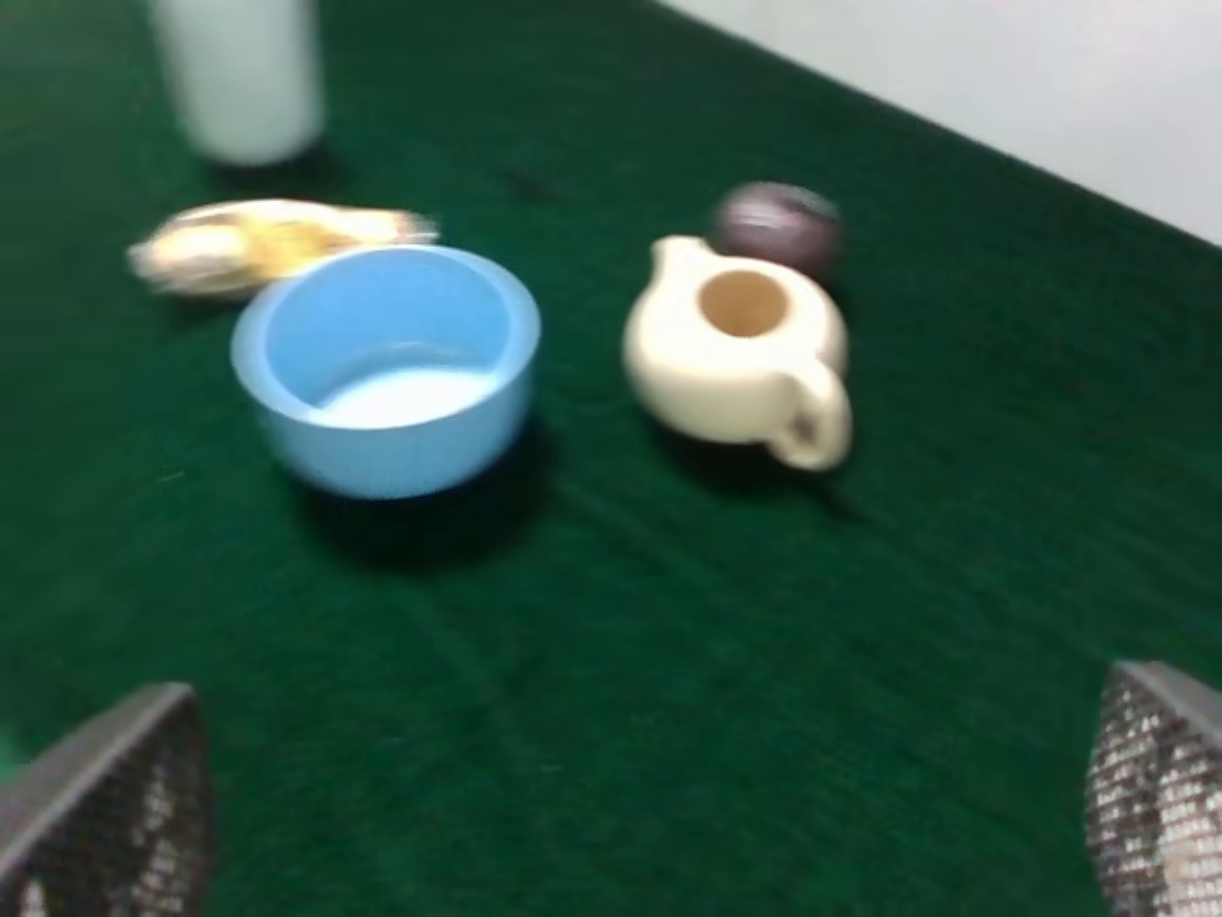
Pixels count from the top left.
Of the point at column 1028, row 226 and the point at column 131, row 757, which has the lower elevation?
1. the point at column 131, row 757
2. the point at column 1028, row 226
2
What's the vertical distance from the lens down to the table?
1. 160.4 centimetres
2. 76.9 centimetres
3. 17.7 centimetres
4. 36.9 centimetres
4
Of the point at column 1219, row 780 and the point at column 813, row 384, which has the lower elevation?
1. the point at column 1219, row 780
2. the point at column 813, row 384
2
